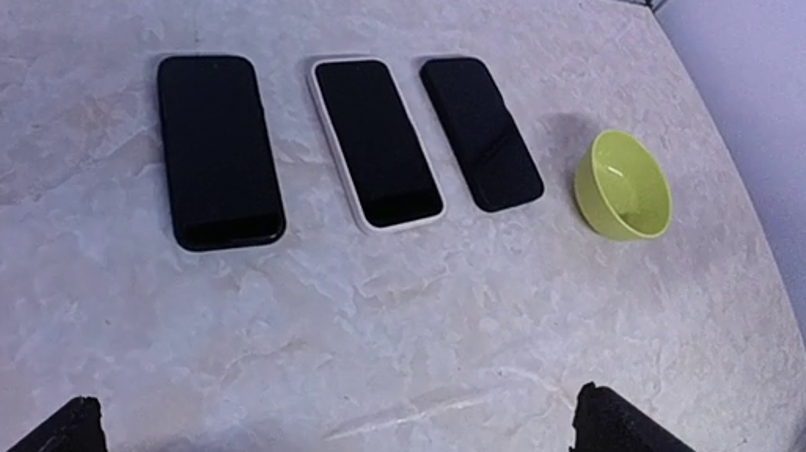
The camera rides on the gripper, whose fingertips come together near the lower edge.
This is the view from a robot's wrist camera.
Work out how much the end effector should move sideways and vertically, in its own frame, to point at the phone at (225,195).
left 73 millimetres, down 99 millimetres

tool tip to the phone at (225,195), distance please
286 millimetres

